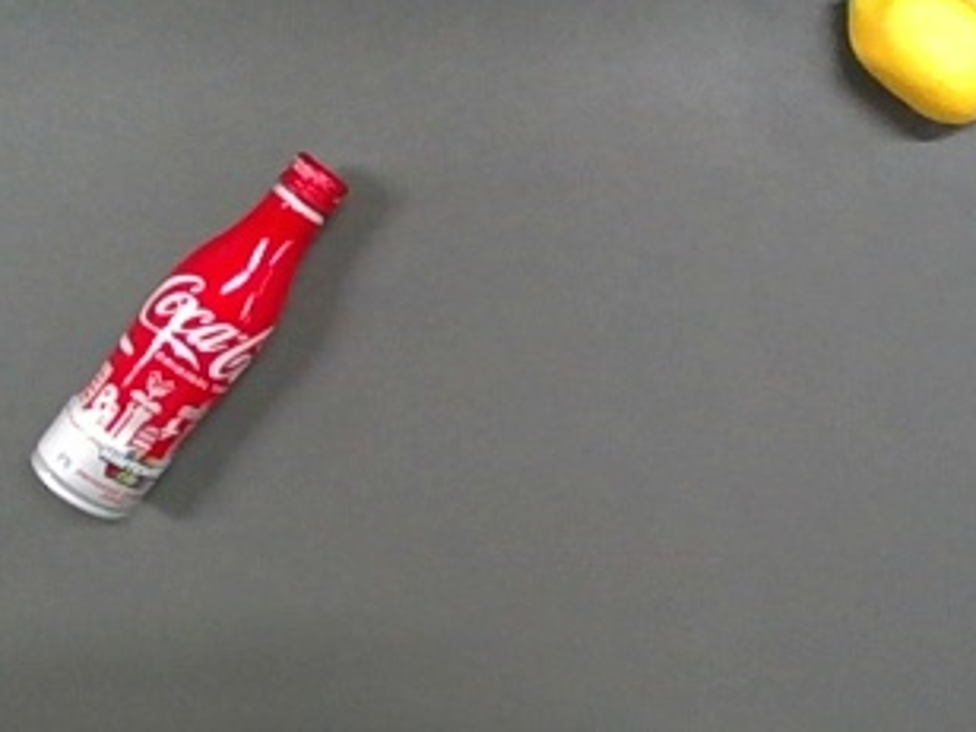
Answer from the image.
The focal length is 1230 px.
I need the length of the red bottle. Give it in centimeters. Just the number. 19.2
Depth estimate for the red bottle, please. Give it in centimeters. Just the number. 53.0
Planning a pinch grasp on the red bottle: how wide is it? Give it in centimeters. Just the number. 5.2
